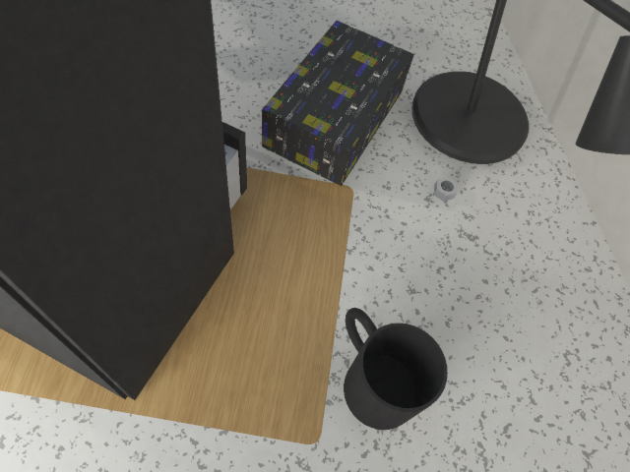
spatial distance the mug @ (392, 372) to the nut @ (448, 185):
254 millimetres.
distant one of the mug @ (392, 372), the spot at pixel (409, 61):
The spot at pixel (409, 61).
depth of the box @ (335, 101):
604 millimetres.
the nut @ (448, 185) range from camera:
640 millimetres.
viewer distance to the spot at pixel (241, 298):
545 millimetres.
additional distance the spot at pixel (100, 357) beyond the spot at pixel (99, 85):
133 millimetres.
distance from camera to the spot at pixel (412, 390):
510 millimetres.
est. distance the spot at pixel (284, 318) to the box @ (335, 101):
262 millimetres.
